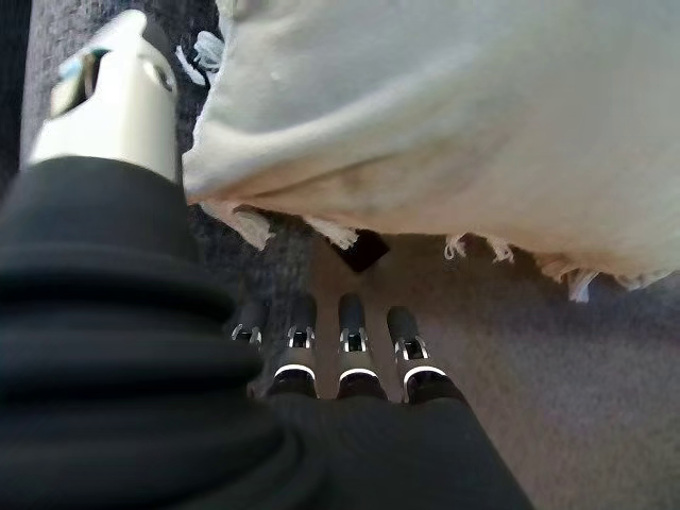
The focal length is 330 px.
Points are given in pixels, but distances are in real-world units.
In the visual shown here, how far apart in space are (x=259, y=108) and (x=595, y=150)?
0.181 metres

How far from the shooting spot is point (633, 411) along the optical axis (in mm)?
305

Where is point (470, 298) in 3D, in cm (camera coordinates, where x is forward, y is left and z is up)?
(40.9, -18.7, -7.8)

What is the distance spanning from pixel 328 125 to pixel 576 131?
0.132m

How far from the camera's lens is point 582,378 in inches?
13.09

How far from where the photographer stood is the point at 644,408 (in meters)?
0.300

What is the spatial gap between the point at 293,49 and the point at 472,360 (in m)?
0.403

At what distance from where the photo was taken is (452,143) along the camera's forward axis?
154 mm

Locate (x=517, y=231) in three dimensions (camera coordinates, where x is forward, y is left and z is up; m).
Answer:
(0.242, -0.145, 0.002)

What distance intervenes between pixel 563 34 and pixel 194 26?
174 millimetres

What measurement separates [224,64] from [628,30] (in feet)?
0.607

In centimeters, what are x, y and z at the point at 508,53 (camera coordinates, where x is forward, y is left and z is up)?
(13.8, -7.8, 7.4)

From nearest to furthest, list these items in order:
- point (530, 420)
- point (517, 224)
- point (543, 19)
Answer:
1. point (543, 19)
2. point (517, 224)
3. point (530, 420)

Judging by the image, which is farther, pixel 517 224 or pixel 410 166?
pixel 517 224

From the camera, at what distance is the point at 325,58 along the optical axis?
132 millimetres

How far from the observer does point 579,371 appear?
1.097 ft

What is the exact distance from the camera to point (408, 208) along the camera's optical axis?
7.38 inches

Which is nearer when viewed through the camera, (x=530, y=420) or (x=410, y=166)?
(x=410, y=166)

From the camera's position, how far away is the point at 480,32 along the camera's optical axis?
131mm

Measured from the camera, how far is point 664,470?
0.287m

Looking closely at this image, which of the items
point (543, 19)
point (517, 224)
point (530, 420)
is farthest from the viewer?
point (530, 420)

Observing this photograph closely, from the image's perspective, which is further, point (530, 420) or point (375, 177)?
point (530, 420)

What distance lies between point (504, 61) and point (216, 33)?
0.470ft
